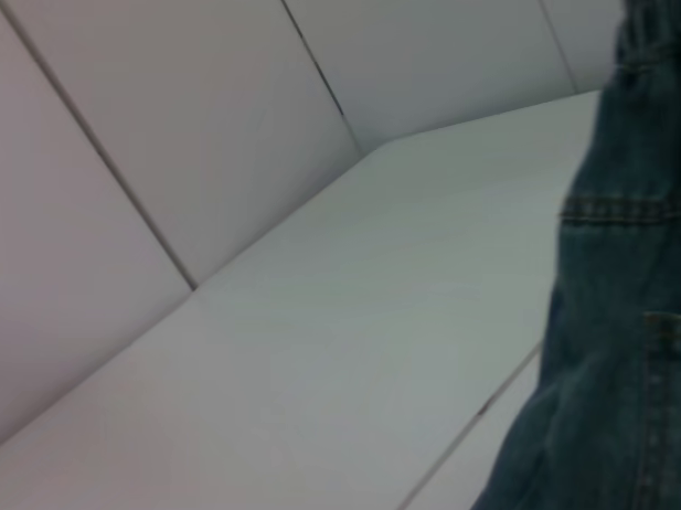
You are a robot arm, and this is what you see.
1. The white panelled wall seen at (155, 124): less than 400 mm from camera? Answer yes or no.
no
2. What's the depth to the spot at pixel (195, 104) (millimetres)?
886 mm
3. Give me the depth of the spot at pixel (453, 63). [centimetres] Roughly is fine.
88 cm
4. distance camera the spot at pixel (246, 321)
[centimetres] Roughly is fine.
67 cm
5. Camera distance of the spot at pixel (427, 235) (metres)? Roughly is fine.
0.63 m
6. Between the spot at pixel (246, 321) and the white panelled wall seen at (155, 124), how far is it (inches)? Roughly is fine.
13 in
